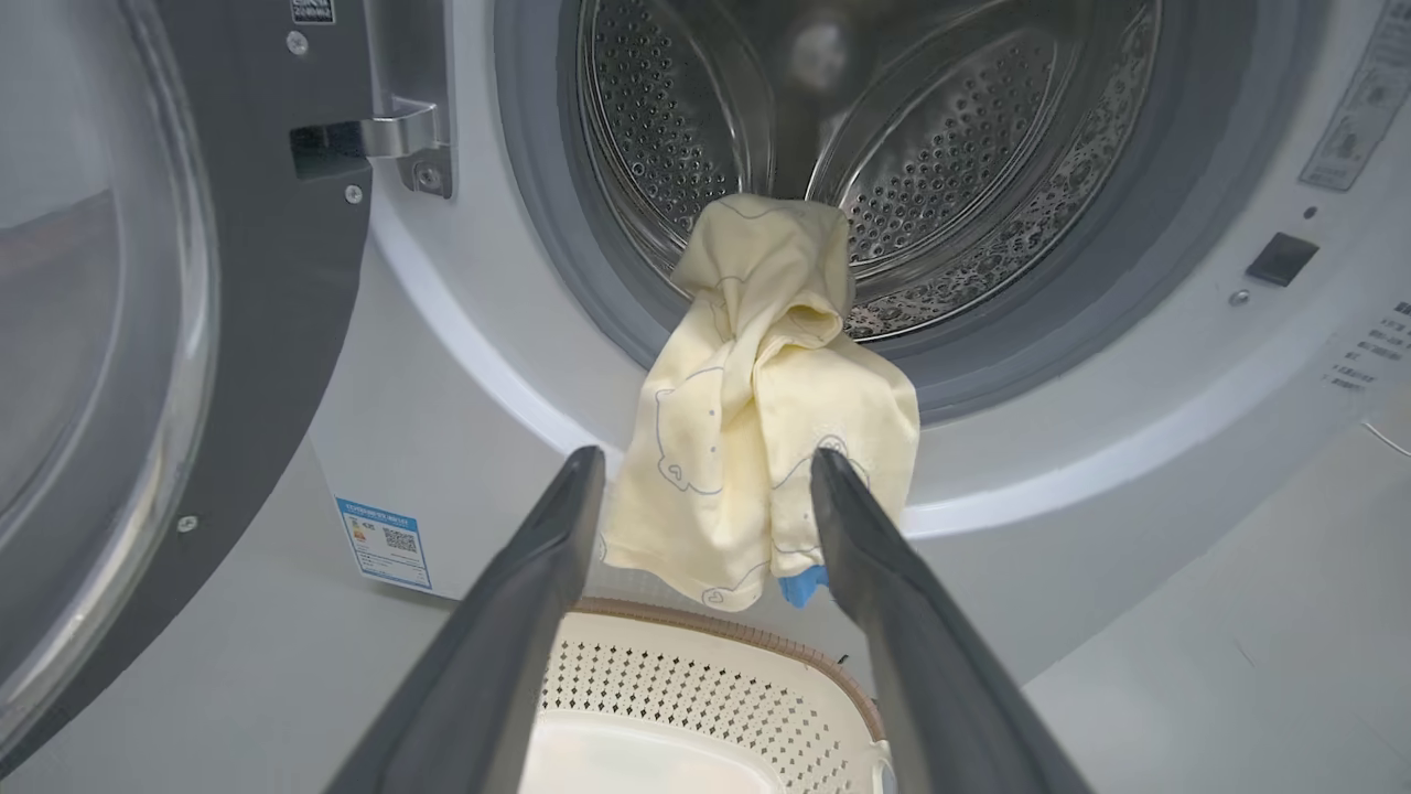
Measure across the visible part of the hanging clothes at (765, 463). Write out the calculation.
Physical span: about 24.8 cm
Opposite edges: (721, 610), (842, 214)
Span in pixels = sqrt((842 - 721)^2 + (610 - 214)^2) = 414 px
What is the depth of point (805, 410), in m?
0.292
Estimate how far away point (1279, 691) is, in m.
0.620
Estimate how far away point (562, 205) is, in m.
0.261
